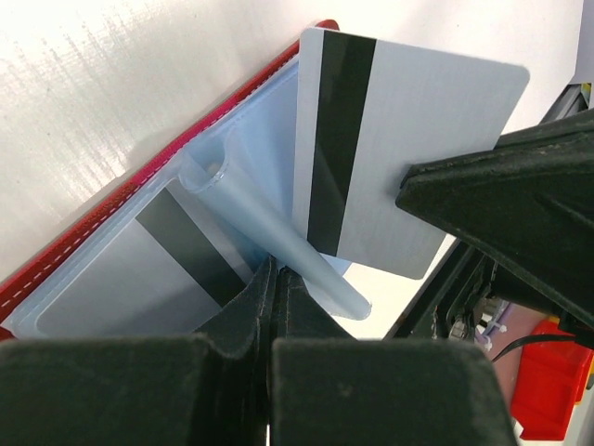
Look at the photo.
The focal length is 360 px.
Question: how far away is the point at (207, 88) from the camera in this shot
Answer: 0.117 m

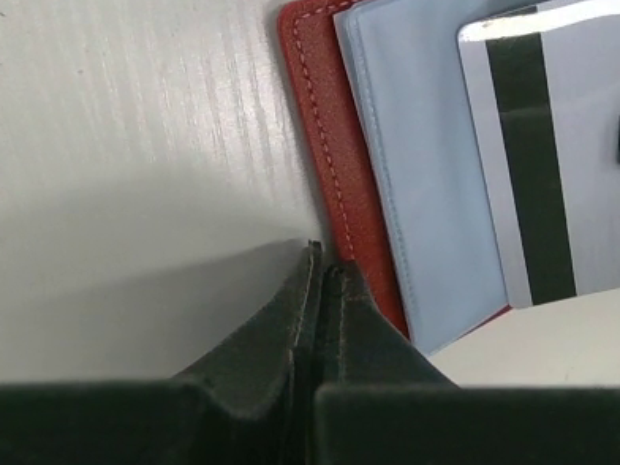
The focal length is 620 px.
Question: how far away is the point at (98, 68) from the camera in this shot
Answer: 0.118 m

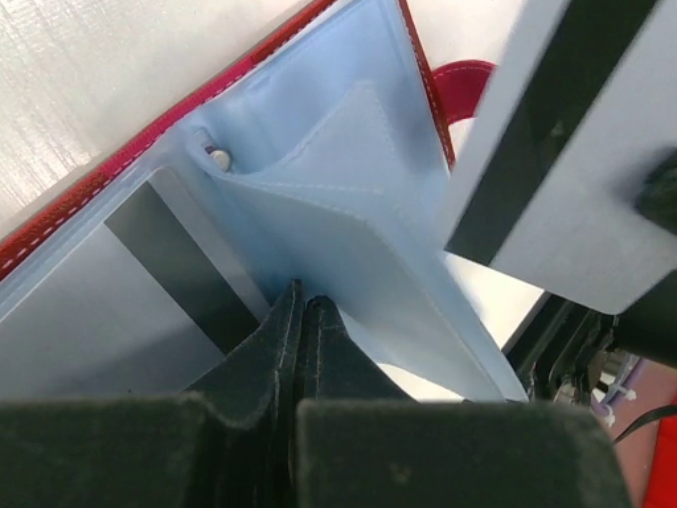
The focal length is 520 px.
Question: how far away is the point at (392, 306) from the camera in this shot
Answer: 0.113 m

